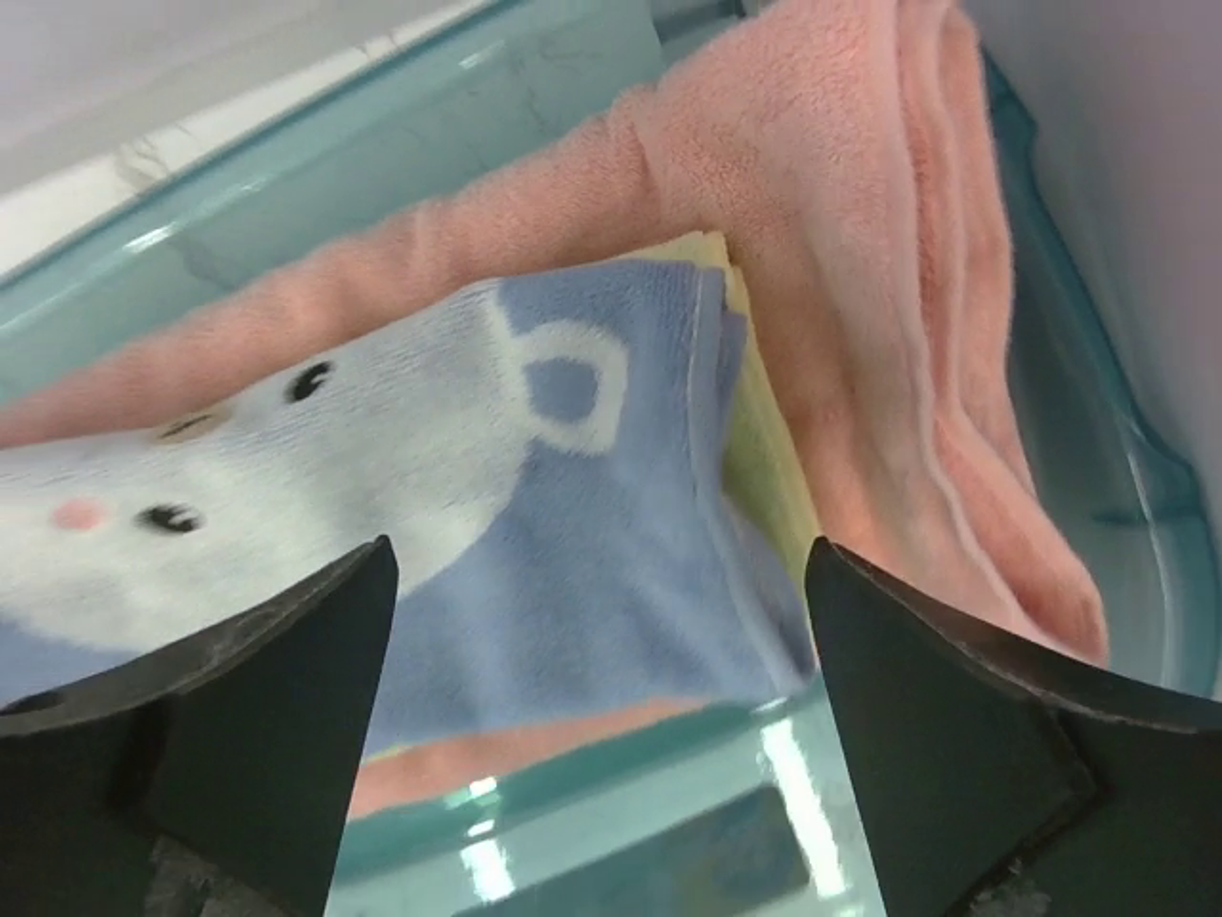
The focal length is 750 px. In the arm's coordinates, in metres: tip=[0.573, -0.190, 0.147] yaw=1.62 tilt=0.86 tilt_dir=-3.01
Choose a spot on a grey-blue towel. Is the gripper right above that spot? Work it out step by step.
Grey-blue towel: at (573, 574)
Spot straight below the gripper: (618, 537)
Offset right in the picture ≈ -0.013 m
Offset up in the picture ≈ -0.010 m
Picture right, in the arm's axes = (cos(yaw), sin(yaw)) = (cos(1.62), sin(1.62)) = (-0.049, 0.999)
Picture up, in the arm's axes = (-sin(yaw), cos(yaw)) = (-0.999, -0.049)
Move = offset right × picture right + offset up × picture up = -0.013 × (-0.049, 0.999) + (-0.010) × (-0.999, -0.049) = (0.011, -0.012) m
Target = tip + move = (0.573, -0.190) + (0.011, -0.012) = (0.584, -0.202) m
Distance to move = √(0.011² + (-0.012)²) = 0.016 m
Lined up (within 0.02 m)? 0.016 < 0.02, so yes
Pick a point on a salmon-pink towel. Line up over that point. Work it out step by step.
Salmon-pink towel: at (860, 249)
Spot straight below the gripper: (618, 537)
Offset right in the picture ≈ 0.055 m
Offset up in the picture ≈ 0.066 m
Picture right, in the arm's axes = (cos(yaw), sin(yaw)) = (cos(1.62), sin(1.62)) = (-0.049, 0.999)
Picture up, in the arm's axes = (-sin(yaw), cos(yaw)) = (-0.999, -0.049)
Move = offset right × picture right + offset up × picture up = 0.055 × (-0.049, 0.999) + 0.066 × (-0.999, -0.049) = (-0.069, 0.052) m
Target = tip + move = (0.573, -0.190) + (-0.069, 0.052) = (0.504, -0.138) m
Distance to move = √((-0.069)² + 0.052²) = 0.086 m
Lined up before moving (within 0.02 m)? 0.086 ≥ 0.02, so no
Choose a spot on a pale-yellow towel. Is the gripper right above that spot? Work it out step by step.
Pale-yellow towel: at (764, 449)
Spot straight below the gripper: (618, 537)
Offset right in the picture ≈ 0.039 m
Offset up in the picture ≈ 0.023 m
Picture right, in the arm's axes = (cos(yaw), sin(yaw)) = (cos(1.62), sin(1.62)) = (-0.049, 0.999)
Picture up, in the arm's axes = (-sin(yaw), cos(yaw)) = (-0.999, -0.049)
Move = offset right × picture right + offset up × picture up = 0.039 × (-0.049, 0.999) + 0.023 × (-0.999, -0.049) = (-0.025, 0.038) m
Target = tip + move = (0.573, -0.190) + (-0.025, 0.038) = (0.548, -0.152) m
Distance to move = √((-0.025)² + 0.038²) = 0.045 m
Lined up (within 0.02 m)? 0.045 ≥ 0.02, so no
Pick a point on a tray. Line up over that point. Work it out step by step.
Tray: at (1127, 497)
Spot straight below the gripper: (618, 537)
Offset right in the picture ≈ 0.122 m
Offset up in the picture ≈ 0.011 m
Picture right, in the arm's axes = (cos(yaw), sin(yaw)) = (cos(1.62), sin(1.62)) = (-0.049, 0.999)
Picture up, in the arm's axes = (-sin(yaw), cos(yaw)) = (-0.999, -0.049)
Move = offset right × picture right + offset up × picture up = 0.122 × (-0.049, 0.999) + 0.011 × (-0.999, -0.049) = (-0.017, 0.121) m
Target = tip + move = (0.573, -0.190) + (-0.017, 0.121) = (0.556, -0.069) m
Distance to move = √((-0.017)² + 0.121²) = 0.122 m
Lined up before moving (within 0.02 m)? 0.122 ≥ 0.02, so no
